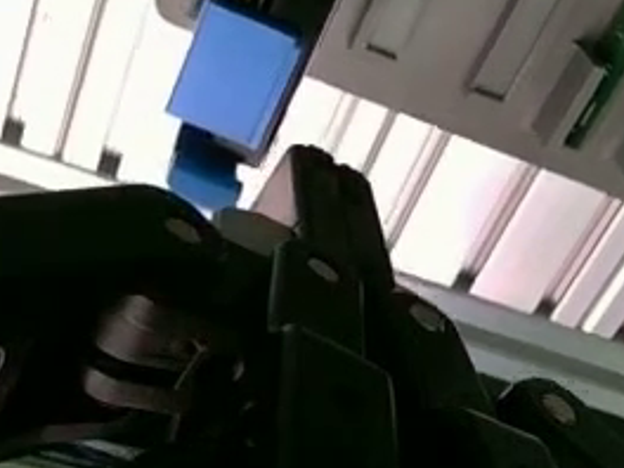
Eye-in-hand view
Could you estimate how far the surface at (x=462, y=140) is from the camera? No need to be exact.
Around 15 in.
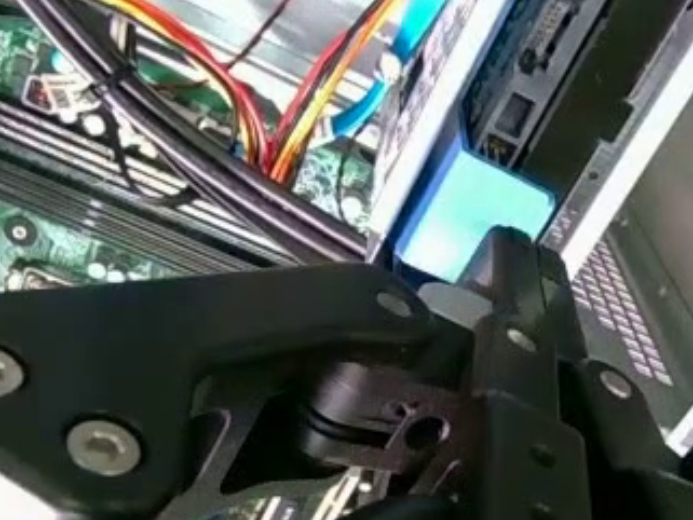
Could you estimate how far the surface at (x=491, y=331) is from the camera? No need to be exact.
Around 5 in.
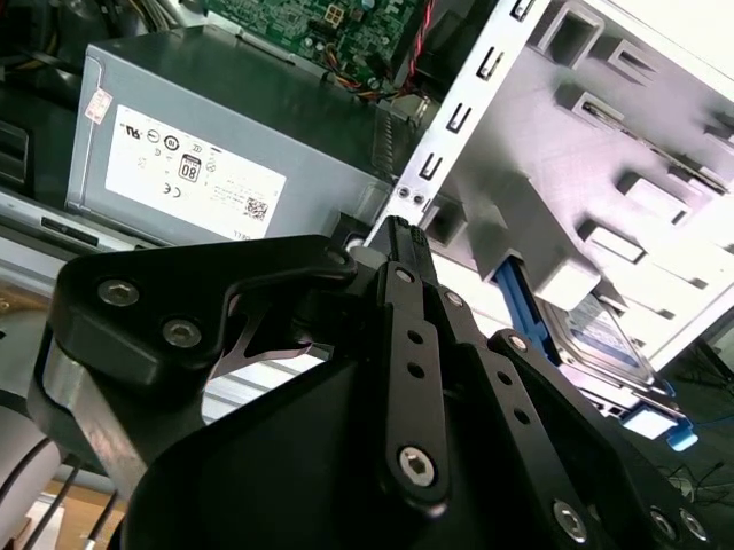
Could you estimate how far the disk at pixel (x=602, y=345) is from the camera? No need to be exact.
Around 12 in.
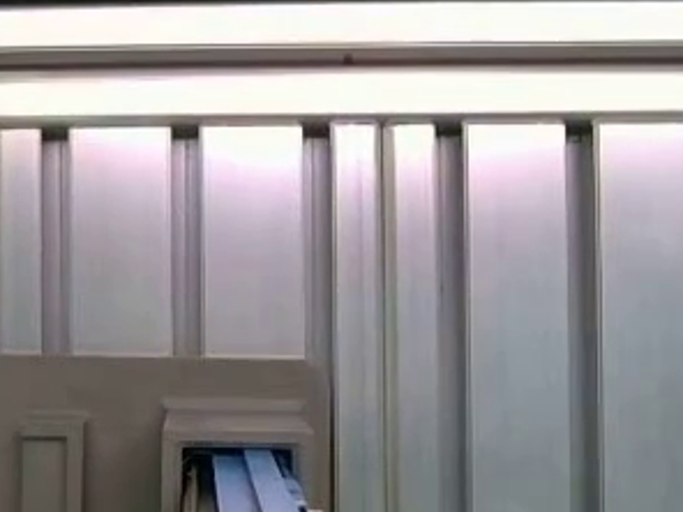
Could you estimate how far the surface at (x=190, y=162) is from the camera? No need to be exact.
Around 11 in.
